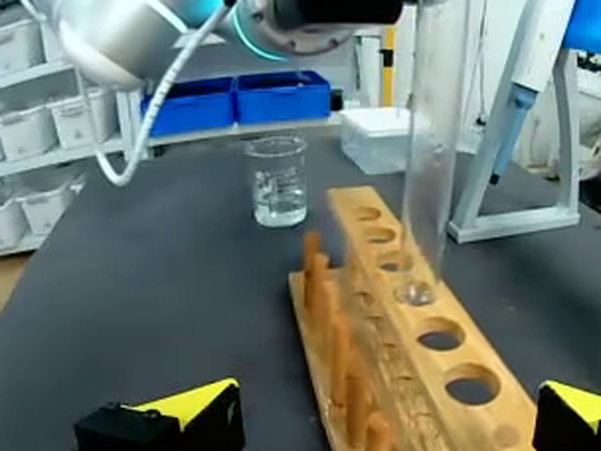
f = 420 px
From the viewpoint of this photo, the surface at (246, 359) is 27.9 cm away.
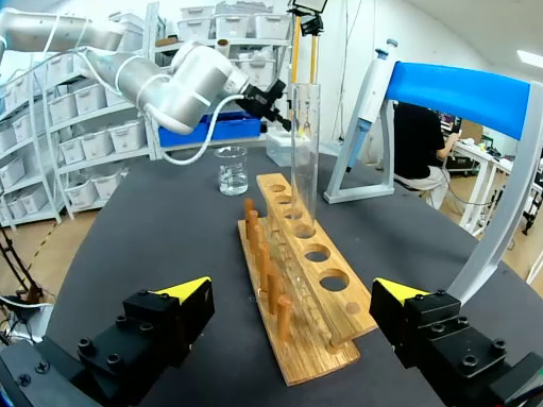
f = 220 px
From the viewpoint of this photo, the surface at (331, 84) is 223.5 cm away.
